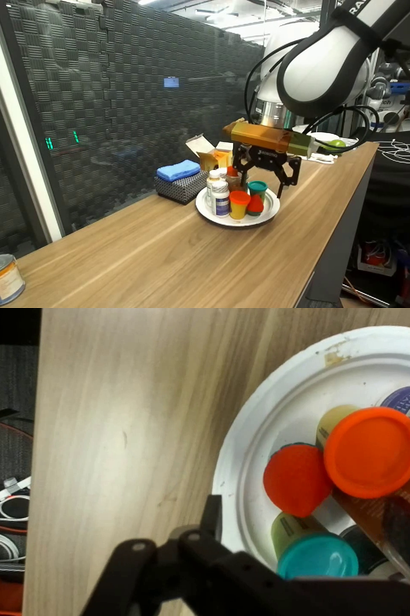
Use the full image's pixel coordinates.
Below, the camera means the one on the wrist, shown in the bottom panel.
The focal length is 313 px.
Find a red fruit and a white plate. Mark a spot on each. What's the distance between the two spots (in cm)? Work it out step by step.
Red fruit: at (297, 479), depth ≈ 19.3 cm
White plate: at (346, 385), depth ≈ 20.9 cm
Difference in the image plane ≈ 7.1 cm
Depth difference = 20.9 - 19.3 = 1.6 cm
Total distance = √(difference in the image plane² + depth difference²) = √(7.1² + 1.6²) = 7.3 cm
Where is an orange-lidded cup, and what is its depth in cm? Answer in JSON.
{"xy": [373, 453], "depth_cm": 16.9}
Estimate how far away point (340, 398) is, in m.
0.212
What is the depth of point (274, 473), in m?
0.198
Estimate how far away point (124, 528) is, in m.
0.227
